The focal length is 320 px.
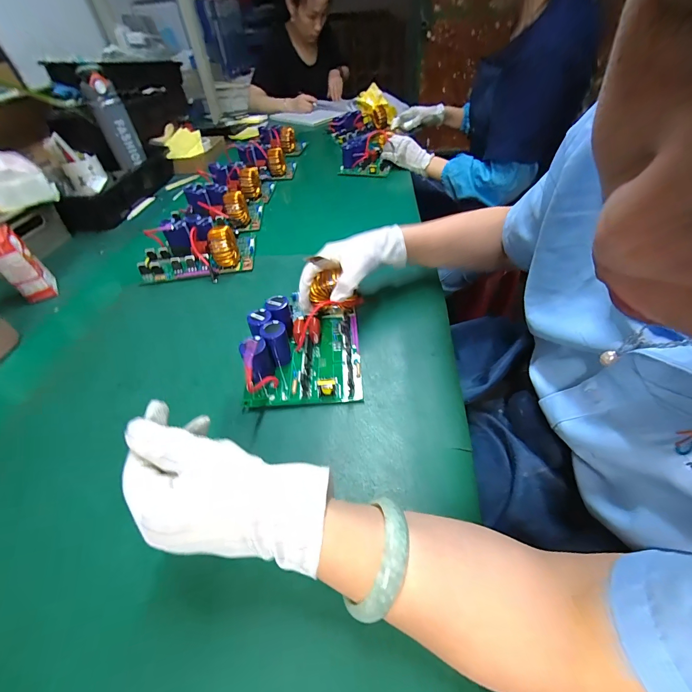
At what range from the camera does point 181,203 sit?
0.80m

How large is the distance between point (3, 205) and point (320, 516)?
31.18 inches

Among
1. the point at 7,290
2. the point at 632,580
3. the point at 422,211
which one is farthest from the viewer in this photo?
the point at 422,211

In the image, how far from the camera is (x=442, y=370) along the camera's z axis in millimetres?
374

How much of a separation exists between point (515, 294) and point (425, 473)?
0.92 metres

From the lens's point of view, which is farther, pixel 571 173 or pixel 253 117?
pixel 253 117

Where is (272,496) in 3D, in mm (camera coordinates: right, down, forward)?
(-45, 92, 192)

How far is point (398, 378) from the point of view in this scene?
1.227 feet

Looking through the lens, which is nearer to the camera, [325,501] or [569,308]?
[325,501]

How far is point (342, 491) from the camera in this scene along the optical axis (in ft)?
0.96

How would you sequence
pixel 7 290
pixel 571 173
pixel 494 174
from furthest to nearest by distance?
pixel 494 174 > pixel 7 290 > pixel 571 173

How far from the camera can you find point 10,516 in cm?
31.9

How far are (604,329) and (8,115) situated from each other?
121.6cm

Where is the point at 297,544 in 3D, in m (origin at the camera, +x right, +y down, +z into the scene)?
(-0.028, 0.114, 0.181)

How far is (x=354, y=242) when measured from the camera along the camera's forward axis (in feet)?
1.41

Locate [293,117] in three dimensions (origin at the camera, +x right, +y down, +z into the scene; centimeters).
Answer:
(-22.8, -99.4, 137.0)

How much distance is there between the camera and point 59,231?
0.66m

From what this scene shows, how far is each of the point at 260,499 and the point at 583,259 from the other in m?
0.33

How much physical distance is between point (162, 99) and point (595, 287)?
1445mm

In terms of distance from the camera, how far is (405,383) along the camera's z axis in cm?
36.8

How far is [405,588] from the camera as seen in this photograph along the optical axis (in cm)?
18.4

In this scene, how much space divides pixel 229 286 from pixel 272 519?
17.30 inches

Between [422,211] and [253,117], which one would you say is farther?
[253,117]
